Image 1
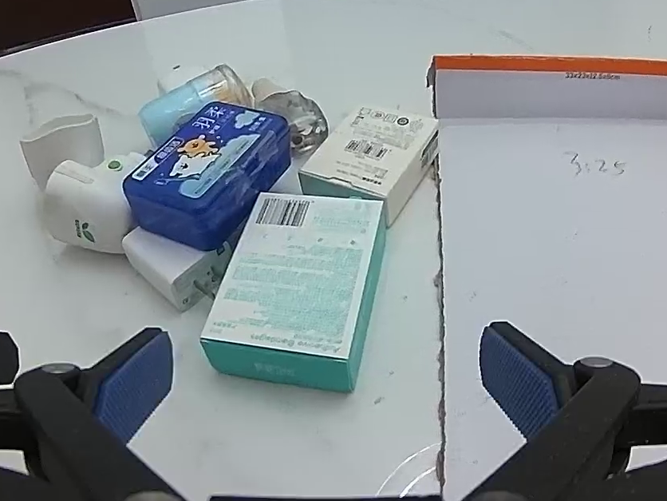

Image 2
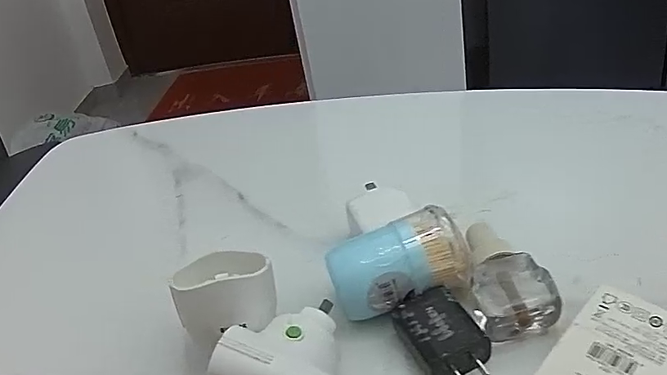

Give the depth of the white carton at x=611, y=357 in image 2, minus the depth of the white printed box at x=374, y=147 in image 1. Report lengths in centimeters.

-7.3 cm

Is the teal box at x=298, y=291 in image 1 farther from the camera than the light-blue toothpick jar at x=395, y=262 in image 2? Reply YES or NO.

NO

